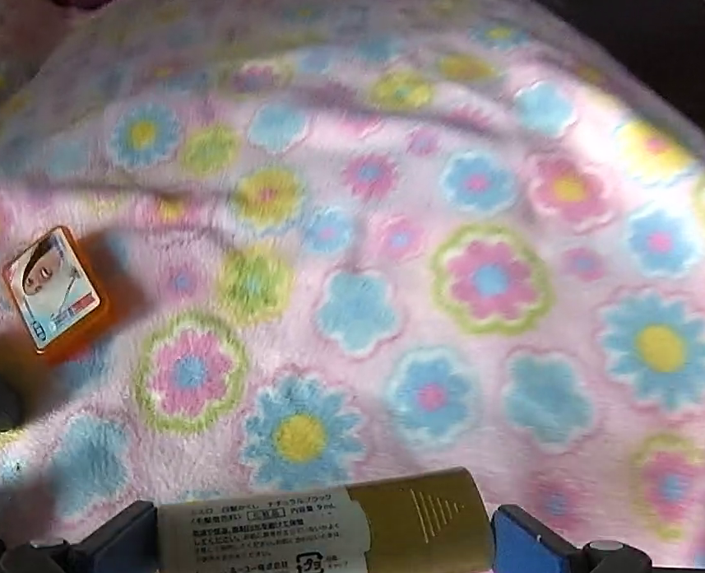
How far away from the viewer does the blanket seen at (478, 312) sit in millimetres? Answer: 329
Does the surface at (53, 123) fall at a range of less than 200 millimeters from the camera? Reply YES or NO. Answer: NO
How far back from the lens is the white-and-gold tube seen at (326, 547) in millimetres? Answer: 120
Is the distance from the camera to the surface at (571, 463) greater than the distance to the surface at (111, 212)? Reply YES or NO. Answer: NO
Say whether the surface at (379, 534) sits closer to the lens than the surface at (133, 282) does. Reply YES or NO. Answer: YES
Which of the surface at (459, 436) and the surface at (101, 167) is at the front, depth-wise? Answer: surface at (459, 436)
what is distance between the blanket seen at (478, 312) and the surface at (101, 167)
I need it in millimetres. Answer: 315
